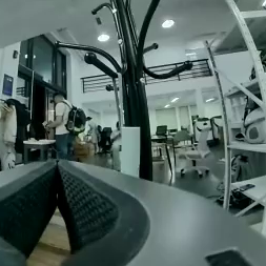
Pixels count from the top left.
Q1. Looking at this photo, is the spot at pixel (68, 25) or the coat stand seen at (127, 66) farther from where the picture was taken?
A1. spot at pixel (68, 25)

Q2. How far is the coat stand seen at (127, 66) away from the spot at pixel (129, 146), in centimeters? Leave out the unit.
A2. 16.5

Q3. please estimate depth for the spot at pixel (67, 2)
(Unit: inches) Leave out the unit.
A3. 52.0

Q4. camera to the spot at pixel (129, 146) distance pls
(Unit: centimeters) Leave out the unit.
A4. 30.0

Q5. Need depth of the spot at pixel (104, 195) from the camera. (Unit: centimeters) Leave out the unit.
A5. 8.1

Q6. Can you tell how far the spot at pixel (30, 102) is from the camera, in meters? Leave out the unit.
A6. 3.559

